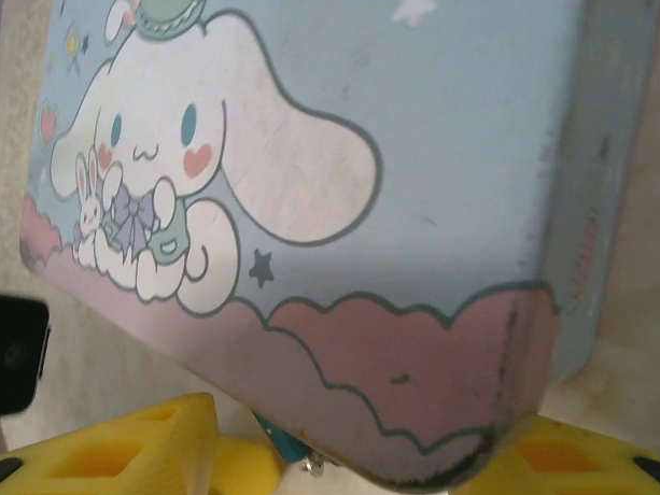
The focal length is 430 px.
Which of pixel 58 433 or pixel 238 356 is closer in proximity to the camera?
pixel 238 356

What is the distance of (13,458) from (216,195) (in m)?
0.053

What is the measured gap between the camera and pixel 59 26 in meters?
0.140

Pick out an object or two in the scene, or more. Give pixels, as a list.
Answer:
- padlock (277, 438)

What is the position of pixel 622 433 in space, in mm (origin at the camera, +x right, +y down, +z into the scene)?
(66, 42, 95)

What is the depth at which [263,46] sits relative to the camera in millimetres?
72

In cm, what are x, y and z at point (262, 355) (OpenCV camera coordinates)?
(-1.1, 1.7, 6.8)

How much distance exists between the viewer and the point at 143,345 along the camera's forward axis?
236 mm

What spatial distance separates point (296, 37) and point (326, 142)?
1.9cm

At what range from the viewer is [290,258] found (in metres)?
0.066

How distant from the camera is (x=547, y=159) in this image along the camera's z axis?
45mm

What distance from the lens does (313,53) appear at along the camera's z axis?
6.5 cm

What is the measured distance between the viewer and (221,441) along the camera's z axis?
0.159m

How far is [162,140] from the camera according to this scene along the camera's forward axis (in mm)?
91

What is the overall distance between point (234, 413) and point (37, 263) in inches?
3.80

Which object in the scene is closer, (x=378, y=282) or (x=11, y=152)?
(x=378, y=282)

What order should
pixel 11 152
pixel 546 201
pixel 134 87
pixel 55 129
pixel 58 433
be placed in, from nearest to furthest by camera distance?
pixel 546 201 → pixel 134 87 → pixel 55 129 → pixel 58 433 → pixel 11 152

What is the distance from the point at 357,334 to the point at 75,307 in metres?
0.315
